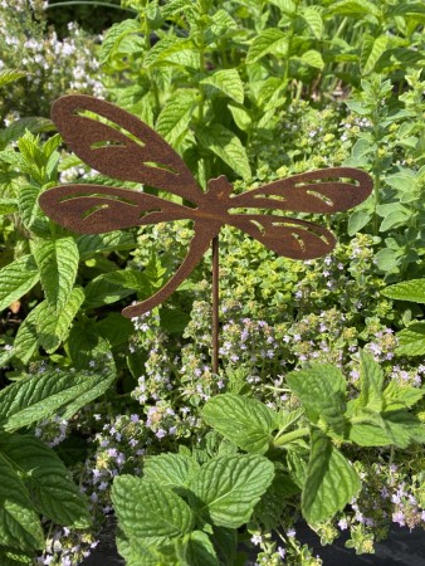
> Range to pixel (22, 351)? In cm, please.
About 76.2 cm.
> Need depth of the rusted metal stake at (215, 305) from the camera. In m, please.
About 0.677 m.
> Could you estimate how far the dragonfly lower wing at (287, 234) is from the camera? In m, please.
About 0.654 m.
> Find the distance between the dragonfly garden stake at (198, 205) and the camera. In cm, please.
About 63.8 cm.
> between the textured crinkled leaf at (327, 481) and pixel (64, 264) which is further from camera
Pixel (64, 264).
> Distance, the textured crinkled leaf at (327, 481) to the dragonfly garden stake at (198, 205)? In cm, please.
About 17.8 cm.
